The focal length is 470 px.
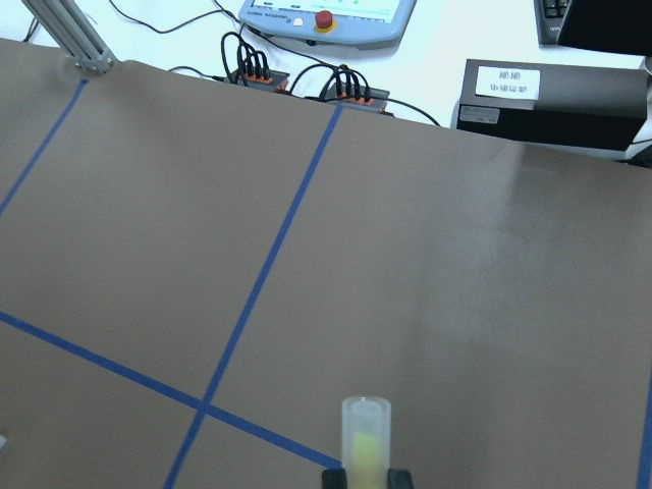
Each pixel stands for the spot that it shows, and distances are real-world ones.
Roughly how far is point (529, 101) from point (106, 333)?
57.4 cm

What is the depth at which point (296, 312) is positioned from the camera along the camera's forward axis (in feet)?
1.744

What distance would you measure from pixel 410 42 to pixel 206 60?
38.0 cm

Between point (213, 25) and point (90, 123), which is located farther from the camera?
point (213, 25)

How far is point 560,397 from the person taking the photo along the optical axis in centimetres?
44.8

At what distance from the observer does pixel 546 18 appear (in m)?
0.767

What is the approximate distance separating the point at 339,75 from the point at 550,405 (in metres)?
0.530

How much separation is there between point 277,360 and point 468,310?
21.2 cm

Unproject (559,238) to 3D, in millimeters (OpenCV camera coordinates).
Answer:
(256, -4, 514)

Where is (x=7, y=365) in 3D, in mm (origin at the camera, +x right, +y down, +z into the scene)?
(-385, 148, 566)

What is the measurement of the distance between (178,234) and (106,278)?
0.345ft

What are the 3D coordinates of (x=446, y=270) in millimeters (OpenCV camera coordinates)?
(134, 31, 522)

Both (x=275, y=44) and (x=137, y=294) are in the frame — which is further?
(x=275, y=44)

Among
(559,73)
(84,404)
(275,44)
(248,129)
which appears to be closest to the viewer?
(84,404)

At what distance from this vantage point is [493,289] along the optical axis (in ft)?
1.651

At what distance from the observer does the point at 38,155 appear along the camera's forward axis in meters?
0.709

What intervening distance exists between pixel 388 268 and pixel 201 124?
1.150ft

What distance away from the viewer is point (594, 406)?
44.0 centimetres

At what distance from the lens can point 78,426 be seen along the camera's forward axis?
20.41 inches

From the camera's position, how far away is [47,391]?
542mm

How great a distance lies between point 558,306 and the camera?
0.484 m

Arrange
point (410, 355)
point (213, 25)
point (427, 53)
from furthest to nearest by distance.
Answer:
point (213, 25)
point (427, 53)
point (410, 355)

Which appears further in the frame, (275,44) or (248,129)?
(275,44)
